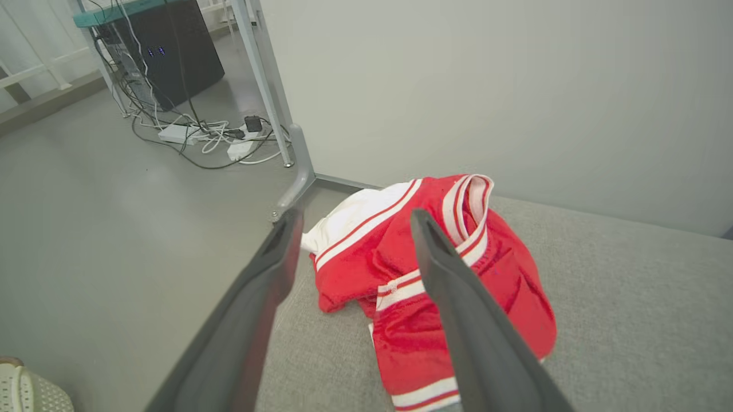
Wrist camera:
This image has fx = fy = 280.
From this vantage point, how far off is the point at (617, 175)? 502mm
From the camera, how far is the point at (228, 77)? 1731mm
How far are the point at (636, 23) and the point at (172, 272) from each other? 1069mm
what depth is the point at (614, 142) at 469mm
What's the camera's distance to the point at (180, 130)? 1267mm
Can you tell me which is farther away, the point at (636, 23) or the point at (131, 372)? the point at (131, 372)
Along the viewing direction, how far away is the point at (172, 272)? 740mm
